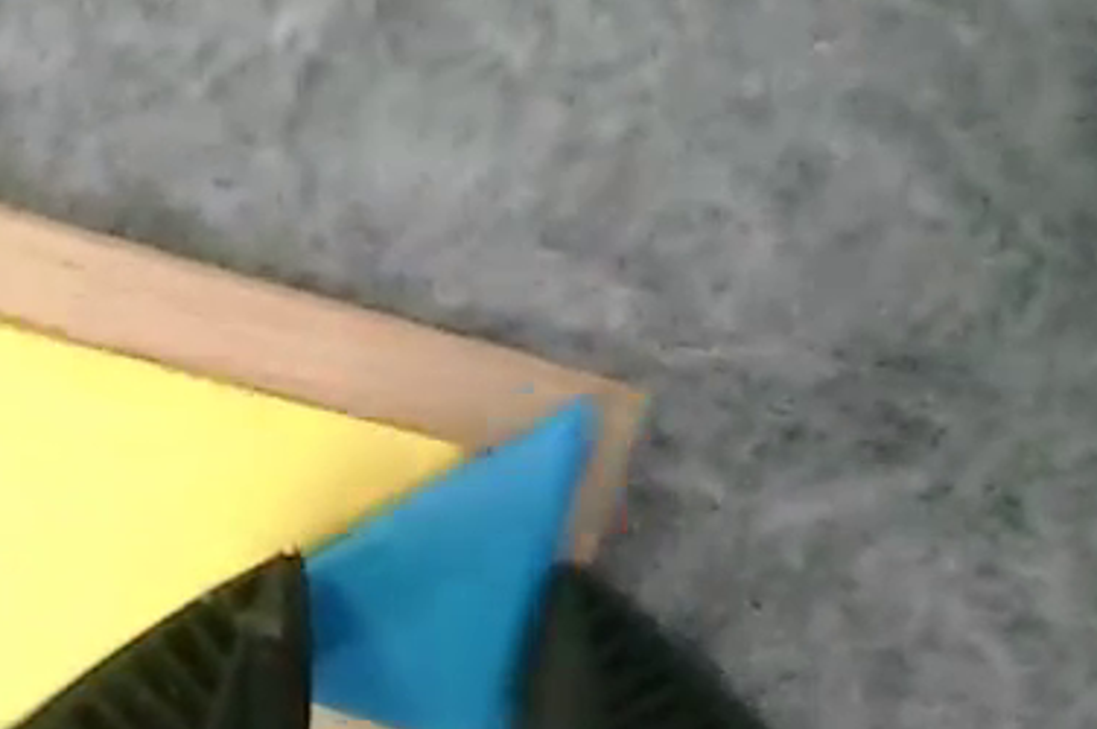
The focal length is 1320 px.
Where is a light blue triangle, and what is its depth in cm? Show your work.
Location: (453, 564)
Endpoints: (346, 534), (550, 582)
Size in the image = √((550 - 346)² + (582 - 534)²) = 210 px
Real size ≈ 2.0 cm
Depth = focal length · real size / size in the image = 1320 · 2.0 / 210 = 12.6 cm
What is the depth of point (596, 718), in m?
0.104
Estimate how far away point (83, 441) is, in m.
0.126
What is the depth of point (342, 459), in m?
0.127
